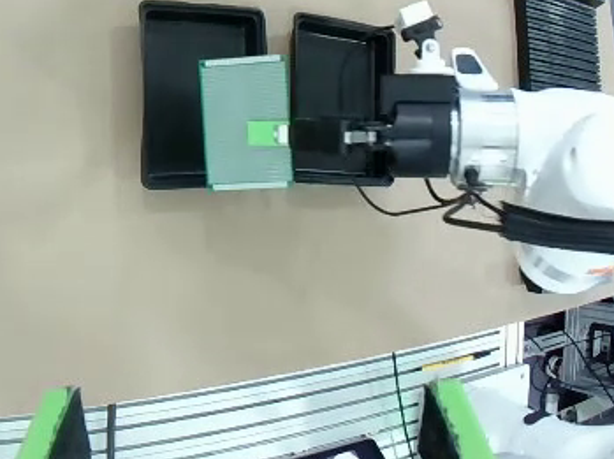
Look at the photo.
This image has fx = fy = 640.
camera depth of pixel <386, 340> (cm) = 79.0
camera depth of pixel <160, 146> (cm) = 63.5
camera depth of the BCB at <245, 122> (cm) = 55.3
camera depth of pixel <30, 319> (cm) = 58.2
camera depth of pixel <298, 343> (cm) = 72.9
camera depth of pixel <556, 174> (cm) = 48.6
